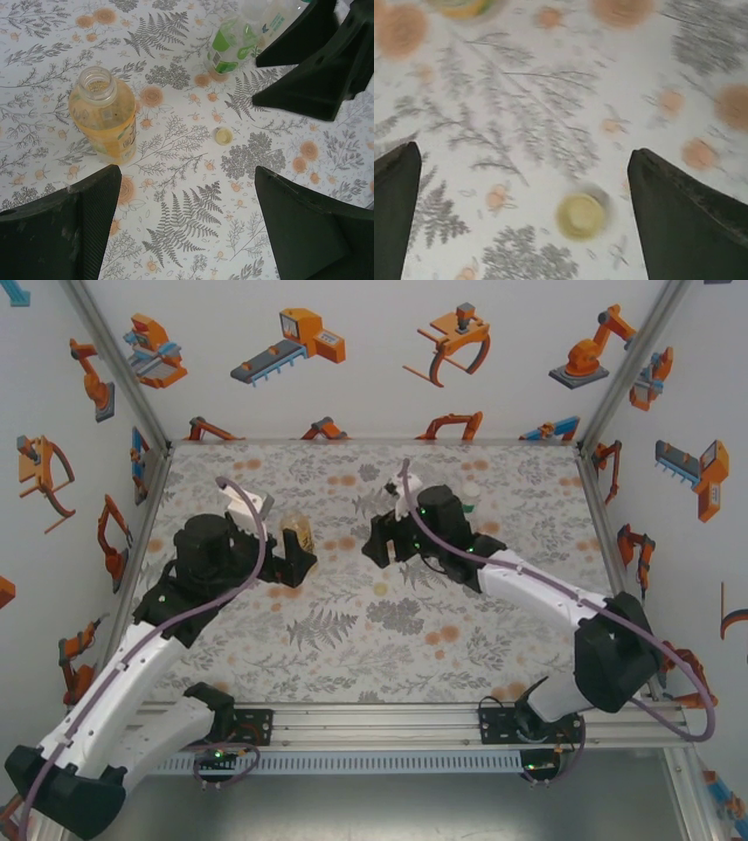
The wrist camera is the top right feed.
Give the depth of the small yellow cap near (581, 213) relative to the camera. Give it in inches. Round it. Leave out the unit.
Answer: 12
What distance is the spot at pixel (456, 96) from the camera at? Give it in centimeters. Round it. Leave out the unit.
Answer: 34
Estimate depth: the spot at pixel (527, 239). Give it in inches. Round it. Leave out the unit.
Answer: 12
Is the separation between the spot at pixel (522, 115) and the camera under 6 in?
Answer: no
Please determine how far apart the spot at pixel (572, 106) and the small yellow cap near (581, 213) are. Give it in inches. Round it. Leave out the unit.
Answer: 3
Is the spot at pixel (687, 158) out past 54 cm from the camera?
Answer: no
